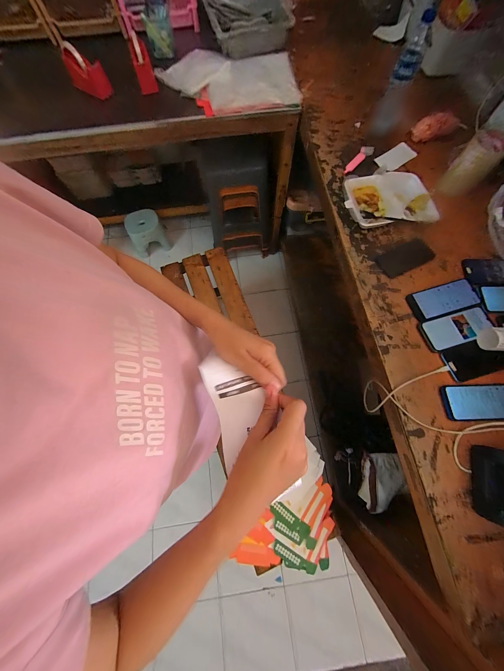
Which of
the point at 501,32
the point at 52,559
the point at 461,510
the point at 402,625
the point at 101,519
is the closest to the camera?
the point at 52,559

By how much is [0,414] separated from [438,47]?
1.404 m

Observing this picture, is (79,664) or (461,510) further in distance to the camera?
(461,510)

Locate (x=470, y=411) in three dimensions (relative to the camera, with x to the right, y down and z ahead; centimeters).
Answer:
(47.7, 16.6, 48.9)

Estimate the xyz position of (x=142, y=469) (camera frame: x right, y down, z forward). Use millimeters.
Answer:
(-95, 116, 194)

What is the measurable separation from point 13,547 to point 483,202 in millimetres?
1040

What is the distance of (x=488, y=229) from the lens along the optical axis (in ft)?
1.995

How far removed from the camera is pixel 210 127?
2.624 feet

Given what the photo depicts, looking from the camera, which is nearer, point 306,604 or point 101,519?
point 101,519

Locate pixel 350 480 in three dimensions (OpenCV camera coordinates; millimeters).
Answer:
(402, 590, 913)

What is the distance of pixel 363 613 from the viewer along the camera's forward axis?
1.069m

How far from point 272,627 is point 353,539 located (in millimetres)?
671

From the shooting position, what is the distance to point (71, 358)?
168 mm

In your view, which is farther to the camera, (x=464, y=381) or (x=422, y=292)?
(x=422, y=292)

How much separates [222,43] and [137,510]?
150.5 centimetres

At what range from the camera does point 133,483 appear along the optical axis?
0.187 m

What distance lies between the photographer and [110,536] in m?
0.172

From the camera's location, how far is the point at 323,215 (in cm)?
113.7

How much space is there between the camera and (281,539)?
0.702 meters

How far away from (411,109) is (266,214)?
707 millimetres

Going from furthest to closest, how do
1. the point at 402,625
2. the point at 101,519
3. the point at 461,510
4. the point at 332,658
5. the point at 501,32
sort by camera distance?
the point at 332,658 → the point at 501,32 → the point at 402,625 → the point at 461,510 → the point at 101,519

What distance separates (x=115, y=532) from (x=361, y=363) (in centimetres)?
118.2

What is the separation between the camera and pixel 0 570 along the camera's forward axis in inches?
4.83
